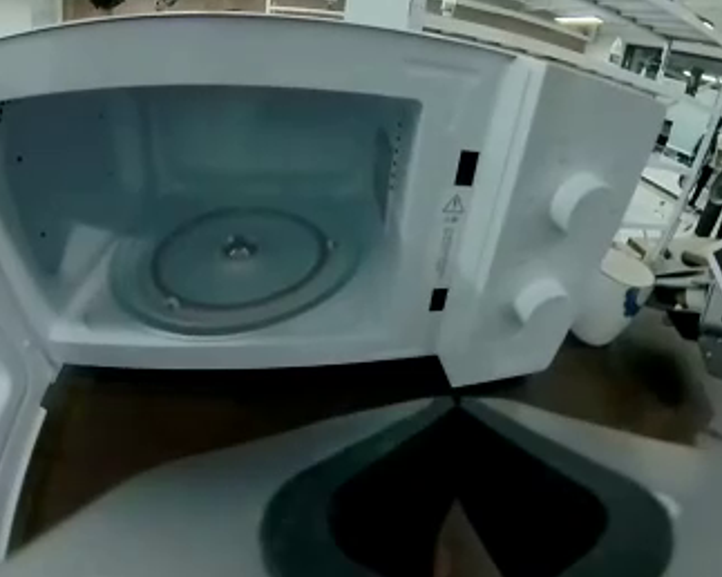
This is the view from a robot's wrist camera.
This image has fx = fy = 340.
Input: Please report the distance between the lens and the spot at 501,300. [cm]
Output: It's roughly 20.4 cm from the lens.
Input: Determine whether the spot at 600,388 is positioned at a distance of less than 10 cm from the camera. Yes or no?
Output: No
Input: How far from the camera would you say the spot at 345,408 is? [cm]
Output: About 24.8 cm.
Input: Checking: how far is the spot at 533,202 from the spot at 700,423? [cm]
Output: I get 29.6 cm.
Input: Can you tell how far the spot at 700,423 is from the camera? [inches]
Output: Somewhere near 8.4 in.
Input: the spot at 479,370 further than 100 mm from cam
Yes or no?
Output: Yes
